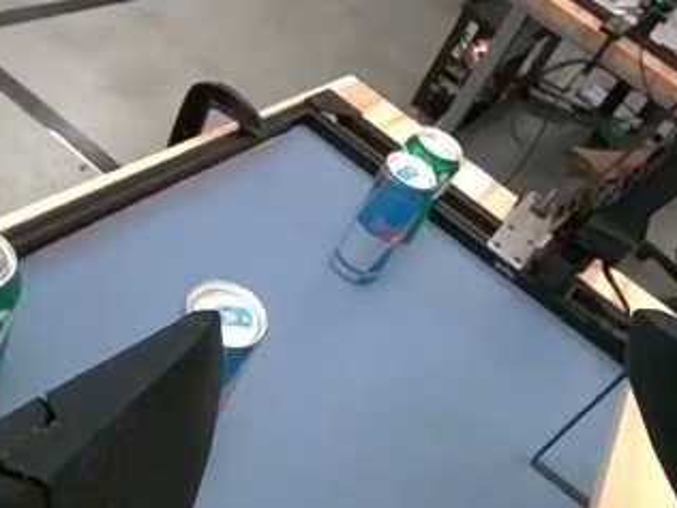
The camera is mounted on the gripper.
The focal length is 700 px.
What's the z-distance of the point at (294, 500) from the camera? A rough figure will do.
53 cm.

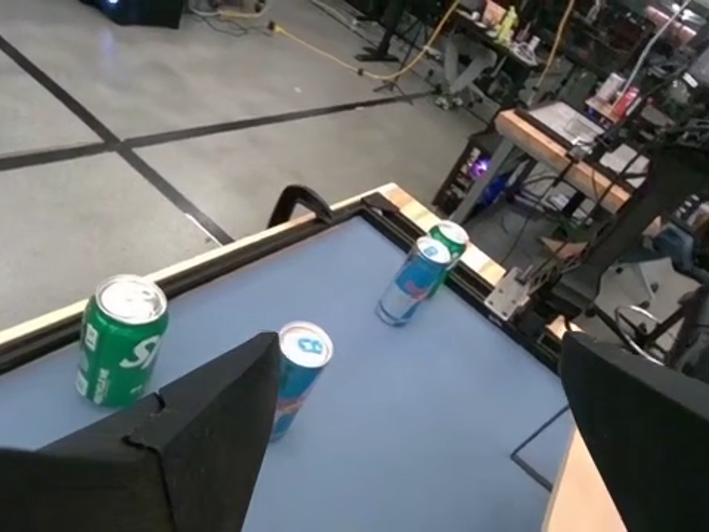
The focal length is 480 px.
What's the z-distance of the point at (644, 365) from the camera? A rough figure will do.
8 cm.

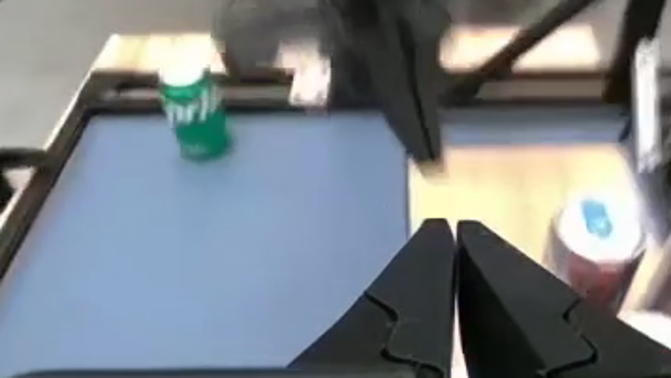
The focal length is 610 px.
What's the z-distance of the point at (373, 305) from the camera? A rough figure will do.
7 cm.

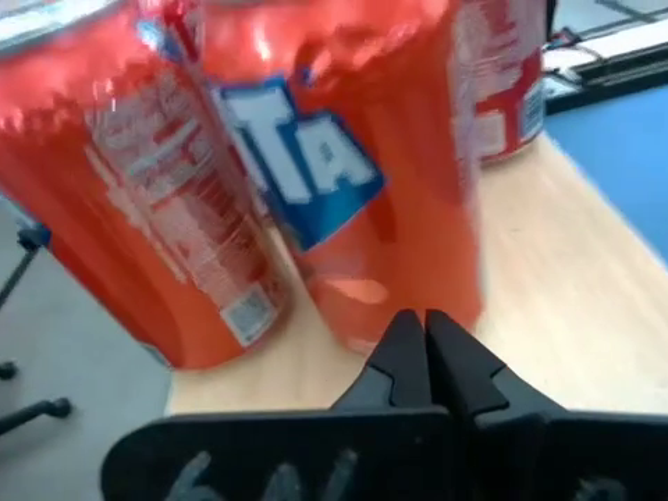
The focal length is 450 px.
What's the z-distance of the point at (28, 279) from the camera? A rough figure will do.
225 cm.

